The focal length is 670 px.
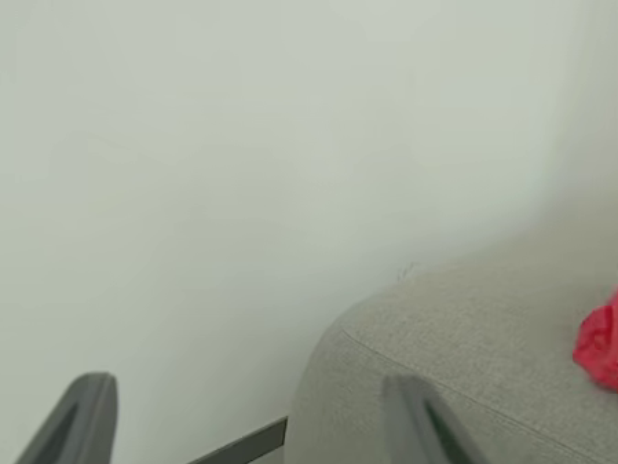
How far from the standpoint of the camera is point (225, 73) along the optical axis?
778mm

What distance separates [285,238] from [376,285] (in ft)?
0.695

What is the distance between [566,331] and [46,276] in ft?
1.664

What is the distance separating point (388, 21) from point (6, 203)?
53.7cm

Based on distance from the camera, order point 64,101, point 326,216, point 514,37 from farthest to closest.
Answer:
1. point 514,37
2. point 326,216
3. point 64,101

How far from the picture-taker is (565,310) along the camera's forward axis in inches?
23.53

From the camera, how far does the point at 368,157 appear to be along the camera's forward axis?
3.180 ft

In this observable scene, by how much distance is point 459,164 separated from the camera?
1.113m

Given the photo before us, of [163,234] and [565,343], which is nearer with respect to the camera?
[565,343]

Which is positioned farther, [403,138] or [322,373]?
[403,138]

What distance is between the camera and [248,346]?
0.908m

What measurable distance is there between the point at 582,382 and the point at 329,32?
531 mm

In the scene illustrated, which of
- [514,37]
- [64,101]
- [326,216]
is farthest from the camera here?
[514,37]

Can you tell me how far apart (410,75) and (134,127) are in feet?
1.405

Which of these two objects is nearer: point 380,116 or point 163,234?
point 163,234

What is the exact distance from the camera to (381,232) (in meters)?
1.033

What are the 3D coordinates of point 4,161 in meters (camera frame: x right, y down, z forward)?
(-0.290, -0.067, 0.637)

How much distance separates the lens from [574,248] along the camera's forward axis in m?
0.748

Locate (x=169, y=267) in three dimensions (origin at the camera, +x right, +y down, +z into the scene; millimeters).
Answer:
(-165, 42, 790)

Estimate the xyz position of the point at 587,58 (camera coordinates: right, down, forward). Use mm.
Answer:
(492, -303, 1280)

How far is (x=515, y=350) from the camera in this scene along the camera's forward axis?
54.9 cm

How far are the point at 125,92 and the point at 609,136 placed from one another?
1.071 m

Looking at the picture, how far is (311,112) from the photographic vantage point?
2.876ft
